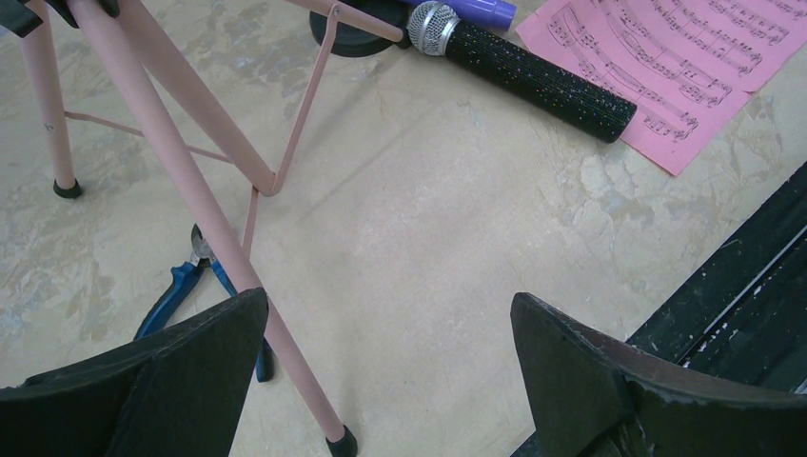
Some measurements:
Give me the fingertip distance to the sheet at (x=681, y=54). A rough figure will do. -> 45 cm
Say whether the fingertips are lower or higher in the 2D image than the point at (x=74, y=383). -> higher
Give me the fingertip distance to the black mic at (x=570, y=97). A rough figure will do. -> 31 cm
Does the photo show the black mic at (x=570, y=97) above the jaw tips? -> yes
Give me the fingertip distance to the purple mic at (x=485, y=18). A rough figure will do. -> 37 cm
